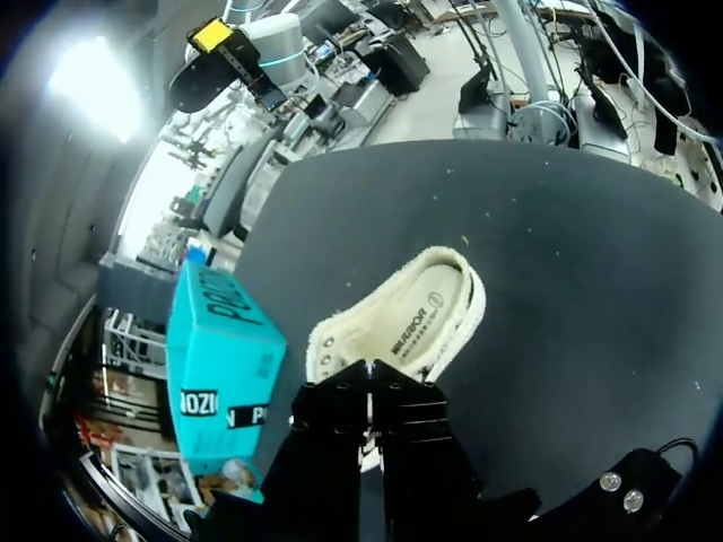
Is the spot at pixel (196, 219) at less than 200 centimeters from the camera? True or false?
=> False
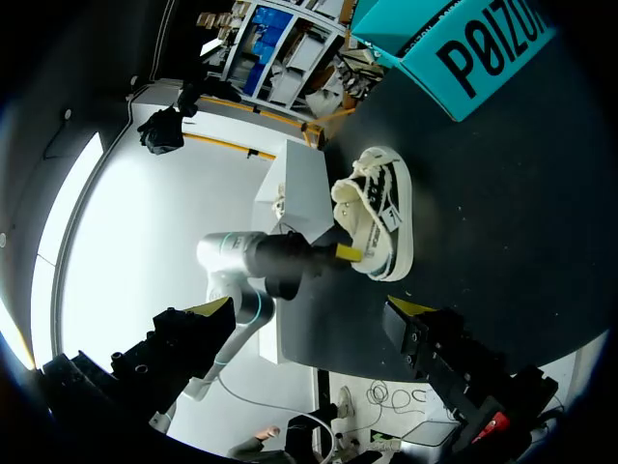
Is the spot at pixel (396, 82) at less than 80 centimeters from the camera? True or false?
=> True
